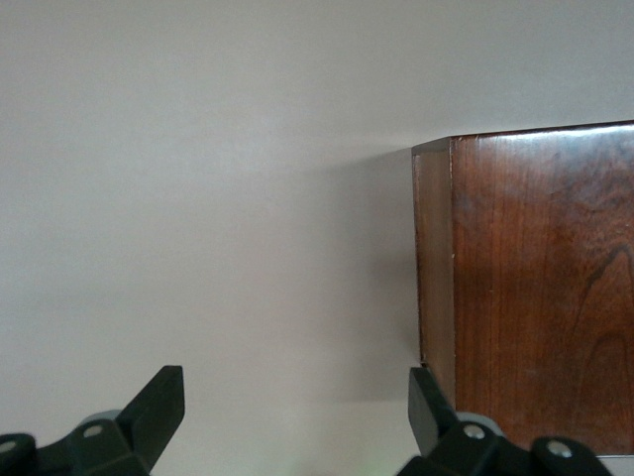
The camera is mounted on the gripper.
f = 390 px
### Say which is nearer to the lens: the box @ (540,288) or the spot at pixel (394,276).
The box @ (540,288)

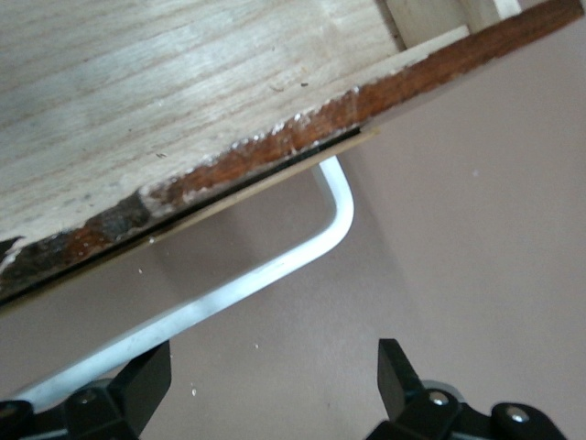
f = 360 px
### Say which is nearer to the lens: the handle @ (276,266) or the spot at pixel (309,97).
The handle @ (276,266)

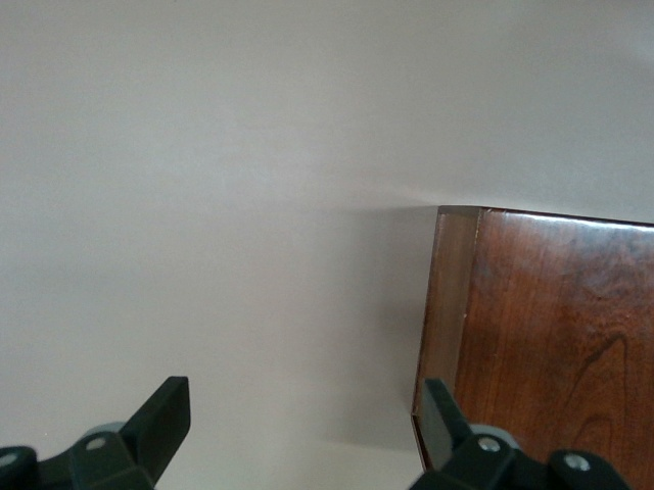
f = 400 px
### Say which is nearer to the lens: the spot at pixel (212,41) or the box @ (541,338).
The box @ (541,338)

